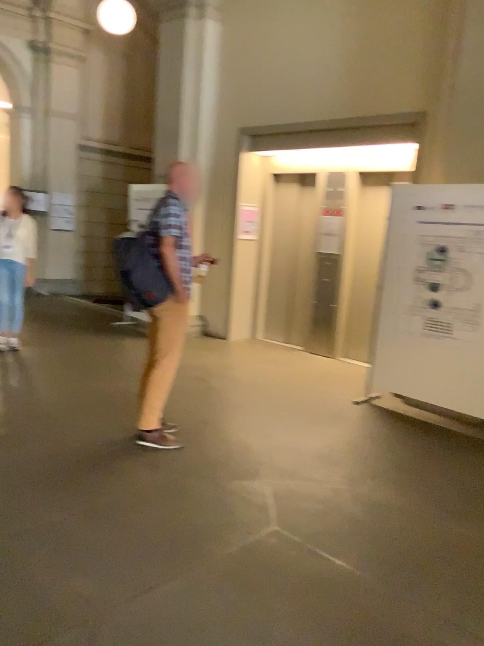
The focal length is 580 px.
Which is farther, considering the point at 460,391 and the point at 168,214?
the point at 460,391

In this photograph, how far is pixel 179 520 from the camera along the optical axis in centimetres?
292

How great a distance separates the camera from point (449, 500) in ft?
11.0

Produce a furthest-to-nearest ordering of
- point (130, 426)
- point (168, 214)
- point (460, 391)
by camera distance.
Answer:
point (460, 391), point (130, 426), point (168, 214)

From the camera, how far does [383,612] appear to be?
232 cm

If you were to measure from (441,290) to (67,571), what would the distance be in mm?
3505

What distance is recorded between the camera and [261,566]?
2.58 m

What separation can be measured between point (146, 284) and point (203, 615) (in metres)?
1.97

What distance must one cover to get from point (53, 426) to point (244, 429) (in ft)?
4.43

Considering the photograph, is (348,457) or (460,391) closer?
(348,457)

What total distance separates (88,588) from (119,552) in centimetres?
27

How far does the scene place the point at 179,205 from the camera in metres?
3.73

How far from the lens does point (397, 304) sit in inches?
195

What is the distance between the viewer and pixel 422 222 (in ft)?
15.8

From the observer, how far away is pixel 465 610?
237 centimetres

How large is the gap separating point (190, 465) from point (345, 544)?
3.77 ft

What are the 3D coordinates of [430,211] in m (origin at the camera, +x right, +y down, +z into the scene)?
(1.55, -0.92, 4.75)

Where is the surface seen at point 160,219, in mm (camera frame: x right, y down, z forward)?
(-515, -650, 3632)

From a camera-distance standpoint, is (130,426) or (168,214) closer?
(168,214)

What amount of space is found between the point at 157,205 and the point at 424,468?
7.99ft

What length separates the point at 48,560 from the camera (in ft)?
8.19

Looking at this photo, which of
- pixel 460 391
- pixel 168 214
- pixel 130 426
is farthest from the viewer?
pixel 460 391

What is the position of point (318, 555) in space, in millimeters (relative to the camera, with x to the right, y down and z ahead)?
(355, 1079, 2692)
